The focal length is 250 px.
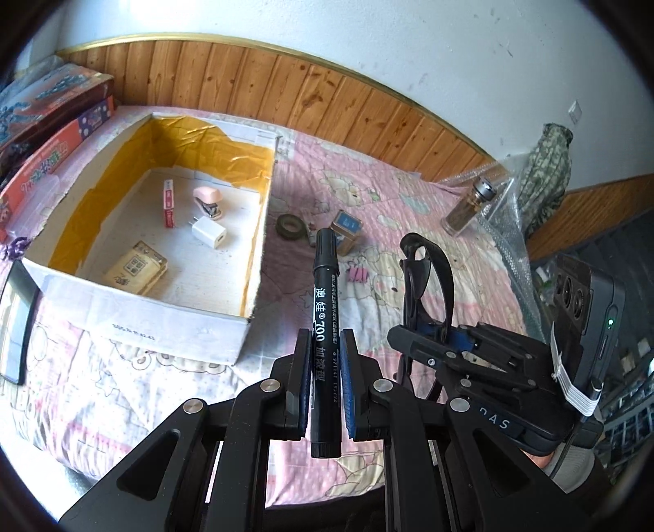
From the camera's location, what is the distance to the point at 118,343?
7.68 inches

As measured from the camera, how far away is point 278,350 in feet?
0.893

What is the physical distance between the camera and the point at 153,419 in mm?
170

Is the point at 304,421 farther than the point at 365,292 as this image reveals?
No

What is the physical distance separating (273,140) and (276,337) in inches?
10.82

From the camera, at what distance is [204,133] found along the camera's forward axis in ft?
1.012

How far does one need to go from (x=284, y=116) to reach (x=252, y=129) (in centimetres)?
35.3

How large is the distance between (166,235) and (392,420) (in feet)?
1.119

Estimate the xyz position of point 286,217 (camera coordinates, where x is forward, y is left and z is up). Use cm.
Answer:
(39.8, 5.9, 8.7)

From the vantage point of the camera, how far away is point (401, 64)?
1.579ft

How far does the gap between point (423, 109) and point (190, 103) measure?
2.179ft

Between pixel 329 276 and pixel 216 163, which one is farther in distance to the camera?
pixel 216 163

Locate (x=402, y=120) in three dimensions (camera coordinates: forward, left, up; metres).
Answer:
(0.620, -0.233, 0.444)

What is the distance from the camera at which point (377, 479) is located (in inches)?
8.42

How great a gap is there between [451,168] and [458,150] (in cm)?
7.7

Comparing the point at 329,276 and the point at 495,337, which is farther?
the point at 495,337

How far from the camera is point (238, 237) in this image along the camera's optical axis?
341mm

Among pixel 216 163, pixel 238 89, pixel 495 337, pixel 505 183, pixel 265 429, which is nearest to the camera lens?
pixel 265 429

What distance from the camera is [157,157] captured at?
1.060 feet

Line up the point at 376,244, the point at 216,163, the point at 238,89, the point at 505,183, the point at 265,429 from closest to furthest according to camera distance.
1. the point at 265,429
2. the point at 216,163
3. the point at 376,244
4. the point at 238,89
5. the point at 505,183

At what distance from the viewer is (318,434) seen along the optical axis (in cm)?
9.0

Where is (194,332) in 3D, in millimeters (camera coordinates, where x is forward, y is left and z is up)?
(167, 97, -45)

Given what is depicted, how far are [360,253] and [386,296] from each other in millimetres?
87
